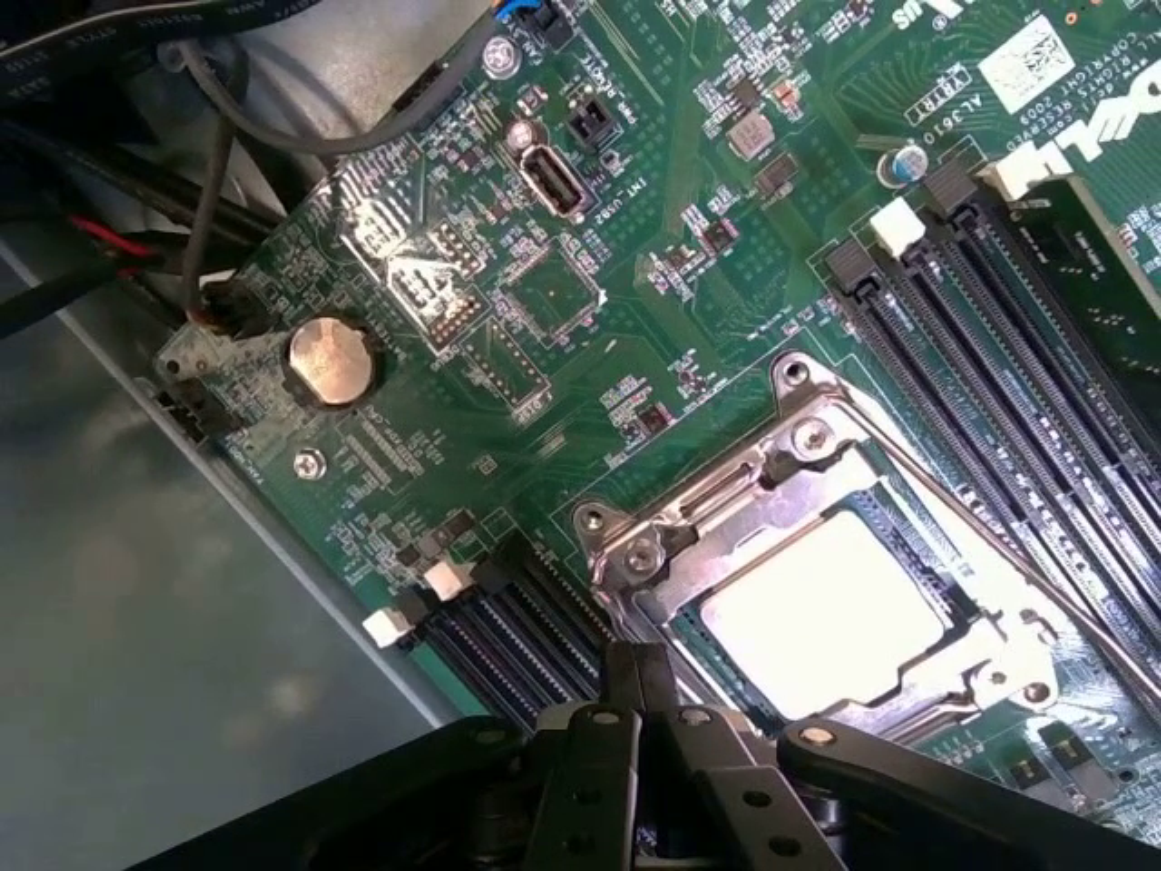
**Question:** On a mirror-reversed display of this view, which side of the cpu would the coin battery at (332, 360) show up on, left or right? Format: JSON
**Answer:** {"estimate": "right"}

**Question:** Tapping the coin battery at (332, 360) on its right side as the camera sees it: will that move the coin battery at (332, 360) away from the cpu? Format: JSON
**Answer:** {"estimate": "yes"}

